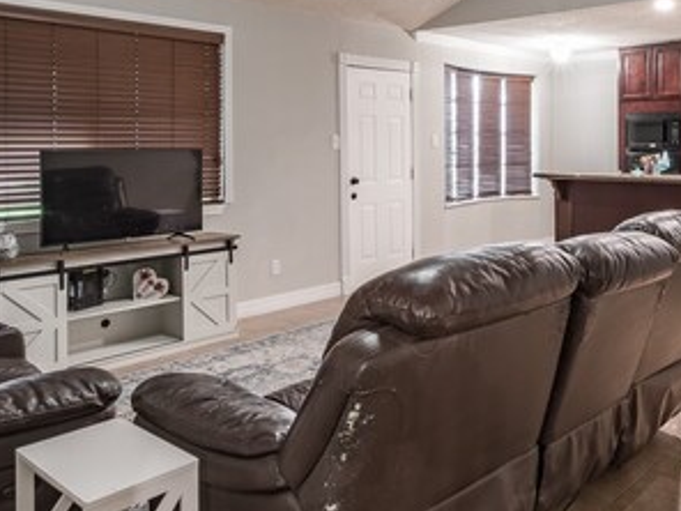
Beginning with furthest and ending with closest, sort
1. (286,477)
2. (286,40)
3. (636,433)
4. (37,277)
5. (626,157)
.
(626,157) → (286,40) → (37,277) → (636,433) → (286,477)

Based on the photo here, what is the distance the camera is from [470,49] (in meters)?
7.17

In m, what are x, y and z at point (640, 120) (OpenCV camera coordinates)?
(3.21, -1.42, 7.09)

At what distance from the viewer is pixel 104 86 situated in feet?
16.5

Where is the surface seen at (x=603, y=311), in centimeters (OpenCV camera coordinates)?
(80, 18, 209)

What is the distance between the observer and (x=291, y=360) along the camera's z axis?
4.66m

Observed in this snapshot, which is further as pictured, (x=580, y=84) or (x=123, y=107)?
(x=580, y=84)

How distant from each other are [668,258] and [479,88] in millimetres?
5525

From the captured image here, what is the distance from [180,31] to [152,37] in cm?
20

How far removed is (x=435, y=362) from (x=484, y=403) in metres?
0.28

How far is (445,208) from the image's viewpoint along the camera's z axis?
719cm

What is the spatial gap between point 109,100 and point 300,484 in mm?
3940

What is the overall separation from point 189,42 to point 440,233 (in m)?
3.06

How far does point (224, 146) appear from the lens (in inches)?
219

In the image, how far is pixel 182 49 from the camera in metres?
5.33

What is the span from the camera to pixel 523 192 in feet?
26.6

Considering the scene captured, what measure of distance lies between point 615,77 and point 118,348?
229 inches

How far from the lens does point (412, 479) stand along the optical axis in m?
1.82

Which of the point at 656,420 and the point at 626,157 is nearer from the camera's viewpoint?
the point at 656,420

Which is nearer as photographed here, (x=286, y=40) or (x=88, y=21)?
(x=88, y=21)

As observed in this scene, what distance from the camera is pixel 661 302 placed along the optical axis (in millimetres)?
2443

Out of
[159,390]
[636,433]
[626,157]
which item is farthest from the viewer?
[626,157]

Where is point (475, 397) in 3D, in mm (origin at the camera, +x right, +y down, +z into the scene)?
(346, 354, 1824)
